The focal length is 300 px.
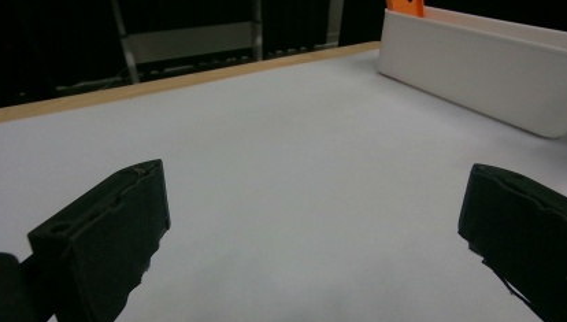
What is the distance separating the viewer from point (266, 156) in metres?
0.292

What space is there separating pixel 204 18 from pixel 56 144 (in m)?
1.883

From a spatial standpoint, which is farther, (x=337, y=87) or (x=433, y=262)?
(x=337, y=87)

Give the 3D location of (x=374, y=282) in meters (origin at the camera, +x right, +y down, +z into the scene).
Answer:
(0.058, 0.077, 0.186)

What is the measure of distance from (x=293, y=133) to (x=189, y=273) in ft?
0.615

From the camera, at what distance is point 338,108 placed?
1.253ft

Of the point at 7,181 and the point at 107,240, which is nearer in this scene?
the point at 107,240

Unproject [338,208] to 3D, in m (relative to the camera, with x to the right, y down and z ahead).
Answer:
(0.044, 0.038, 0.238)

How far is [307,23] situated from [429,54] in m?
2.423

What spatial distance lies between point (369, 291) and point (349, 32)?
1.584m

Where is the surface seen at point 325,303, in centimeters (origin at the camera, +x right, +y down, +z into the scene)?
(2.5, 8.4, 17.5)

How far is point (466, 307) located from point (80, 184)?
0.975ft

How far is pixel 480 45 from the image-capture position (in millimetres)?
351

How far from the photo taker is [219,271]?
189 mm

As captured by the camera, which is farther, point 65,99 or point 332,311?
point 65,99

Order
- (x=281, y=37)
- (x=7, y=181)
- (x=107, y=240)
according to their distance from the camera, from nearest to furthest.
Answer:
(x=107, y=240)
(x=7, y=181)
(x=281, y=37)

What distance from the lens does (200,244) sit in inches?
8.10

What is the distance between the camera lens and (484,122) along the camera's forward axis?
14.38 inches

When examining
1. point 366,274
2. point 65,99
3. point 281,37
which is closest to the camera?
point 366,274

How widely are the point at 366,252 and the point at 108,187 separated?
0.177 metres

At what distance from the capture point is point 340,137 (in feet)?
1.066

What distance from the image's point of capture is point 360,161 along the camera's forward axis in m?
0.292

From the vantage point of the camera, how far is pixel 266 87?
432mm
